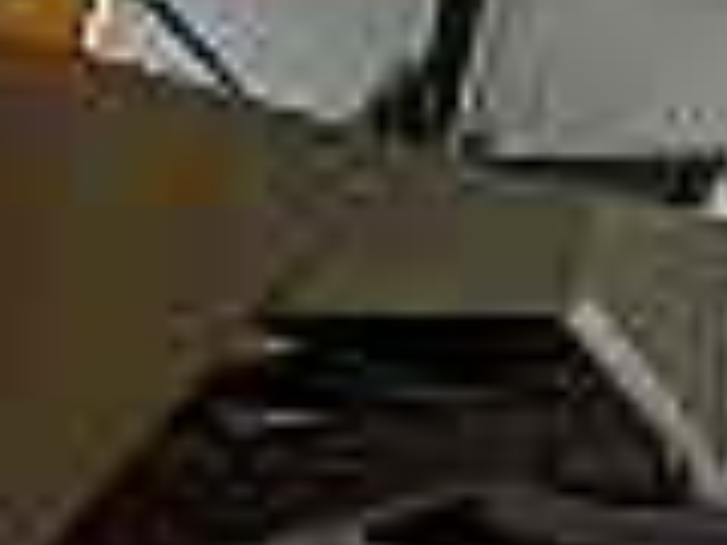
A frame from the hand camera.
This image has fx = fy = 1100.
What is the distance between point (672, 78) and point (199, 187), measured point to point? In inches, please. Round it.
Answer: 14
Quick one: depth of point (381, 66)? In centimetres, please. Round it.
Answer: 52
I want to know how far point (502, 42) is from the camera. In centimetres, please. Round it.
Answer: 51
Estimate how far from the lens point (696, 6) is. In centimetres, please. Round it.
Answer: 46
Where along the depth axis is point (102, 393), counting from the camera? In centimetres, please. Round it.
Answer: 14
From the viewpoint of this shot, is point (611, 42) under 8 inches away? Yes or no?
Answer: no
